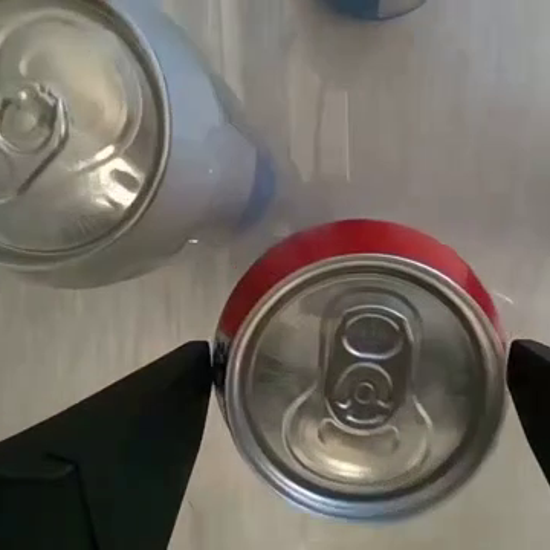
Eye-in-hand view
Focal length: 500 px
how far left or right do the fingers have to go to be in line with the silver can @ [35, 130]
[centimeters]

6.4 centimeters left.

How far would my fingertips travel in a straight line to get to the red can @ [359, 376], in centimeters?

About 1.4 centimeters.

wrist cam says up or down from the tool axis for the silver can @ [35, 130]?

Up.

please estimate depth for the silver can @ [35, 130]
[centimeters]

About 9.3 centimeters.

